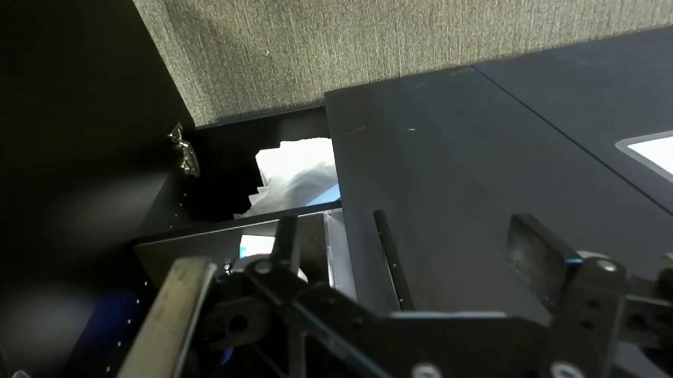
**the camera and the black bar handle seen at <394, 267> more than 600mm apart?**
no

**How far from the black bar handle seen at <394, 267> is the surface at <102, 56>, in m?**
Close to 0.563m.

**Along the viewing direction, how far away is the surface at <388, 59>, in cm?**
It's roughly 95.6cm from the lens.

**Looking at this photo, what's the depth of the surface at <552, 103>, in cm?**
62.4cm, roughly.

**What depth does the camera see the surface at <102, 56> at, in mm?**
Somewhere near 606mm.

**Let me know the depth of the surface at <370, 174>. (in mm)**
Depth: 550mm.

